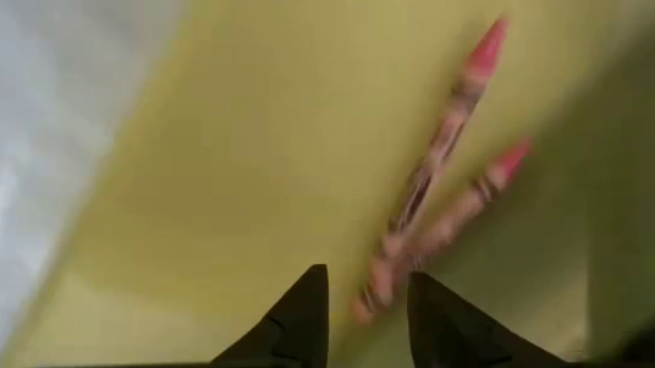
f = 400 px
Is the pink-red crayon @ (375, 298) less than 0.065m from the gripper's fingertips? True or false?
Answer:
true
